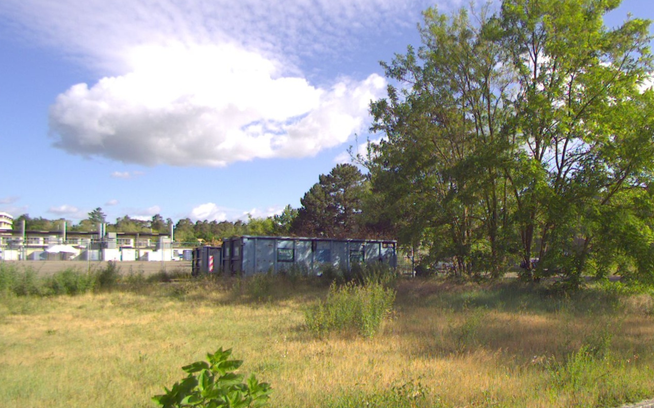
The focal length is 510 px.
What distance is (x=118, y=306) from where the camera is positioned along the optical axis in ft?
40.9

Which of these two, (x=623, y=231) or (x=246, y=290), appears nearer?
(x=623, y=231)

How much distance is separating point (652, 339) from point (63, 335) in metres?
9.83

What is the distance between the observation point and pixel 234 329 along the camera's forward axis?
9.47 m

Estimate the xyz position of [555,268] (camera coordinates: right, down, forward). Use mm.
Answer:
(6455, 1722, 13626)

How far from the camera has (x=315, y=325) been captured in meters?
8.44

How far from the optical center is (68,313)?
1172 cm

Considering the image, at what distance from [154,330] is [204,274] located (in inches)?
281

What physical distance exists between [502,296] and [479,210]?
575cm

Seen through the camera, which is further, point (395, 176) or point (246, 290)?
point (395, 176)

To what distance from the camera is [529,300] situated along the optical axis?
38.6 ft

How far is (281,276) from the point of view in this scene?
58.5 feet

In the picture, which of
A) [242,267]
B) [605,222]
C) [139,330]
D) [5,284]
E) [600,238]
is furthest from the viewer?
[242,267]

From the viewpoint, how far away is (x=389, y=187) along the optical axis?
57.6ft

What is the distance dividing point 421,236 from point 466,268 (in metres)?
2.33

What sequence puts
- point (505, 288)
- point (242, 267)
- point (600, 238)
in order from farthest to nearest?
point (242, 267) > point (505, 288) > point (600, 238)

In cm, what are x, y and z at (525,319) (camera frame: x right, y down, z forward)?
(396, 219, 961)

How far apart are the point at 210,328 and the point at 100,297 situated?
19.1ft

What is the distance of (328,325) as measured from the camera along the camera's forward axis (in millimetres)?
8630

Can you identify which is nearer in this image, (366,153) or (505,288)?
(505,288)

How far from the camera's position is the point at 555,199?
12.4m

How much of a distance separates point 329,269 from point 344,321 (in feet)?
30.1

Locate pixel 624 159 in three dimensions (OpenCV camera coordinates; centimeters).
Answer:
(739, -108, 1194)
